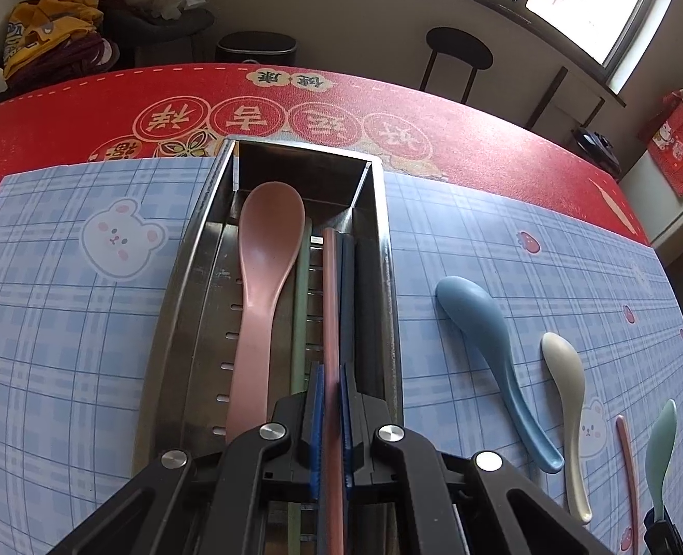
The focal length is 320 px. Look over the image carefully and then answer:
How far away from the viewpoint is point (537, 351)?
7.62 inches

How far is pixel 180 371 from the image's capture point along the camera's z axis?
0.387 feet

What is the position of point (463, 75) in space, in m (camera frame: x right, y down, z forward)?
(0.454, -0.748, 0.942)

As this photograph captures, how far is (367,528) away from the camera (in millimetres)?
99

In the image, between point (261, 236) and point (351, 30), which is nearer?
point (261, 236)

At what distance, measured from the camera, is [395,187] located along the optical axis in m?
0.242

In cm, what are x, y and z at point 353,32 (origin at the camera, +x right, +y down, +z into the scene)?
(4.8, -80.9, 82.1)

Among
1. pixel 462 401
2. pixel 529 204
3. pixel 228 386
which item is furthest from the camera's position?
pixel 529 204

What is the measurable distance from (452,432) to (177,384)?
5.47 inches

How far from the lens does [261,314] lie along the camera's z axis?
140 mm

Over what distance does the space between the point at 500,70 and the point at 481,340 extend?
128.6 centimetres

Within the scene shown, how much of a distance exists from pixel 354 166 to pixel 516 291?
151 mm

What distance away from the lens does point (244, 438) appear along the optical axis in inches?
2.82

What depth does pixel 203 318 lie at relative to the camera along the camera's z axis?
0.493 feet

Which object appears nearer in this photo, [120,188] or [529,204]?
[120,188]

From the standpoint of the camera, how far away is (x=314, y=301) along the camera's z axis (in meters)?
0.169

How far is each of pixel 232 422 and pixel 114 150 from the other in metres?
0.236

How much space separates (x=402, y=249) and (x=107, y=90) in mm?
373

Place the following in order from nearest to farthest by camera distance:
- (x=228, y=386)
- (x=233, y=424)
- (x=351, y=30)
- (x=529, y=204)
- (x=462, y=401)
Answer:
(x=233, y=424) < (x=228, y=386) < (x=462, y=401) < (x=529, y=204) < (x=351, y=30)

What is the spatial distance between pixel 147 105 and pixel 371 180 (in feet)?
0.804

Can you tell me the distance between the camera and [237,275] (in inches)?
6.61

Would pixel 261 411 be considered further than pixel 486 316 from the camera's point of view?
No

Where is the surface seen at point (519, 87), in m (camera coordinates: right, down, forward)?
(0.752, -0.802, 1.012)
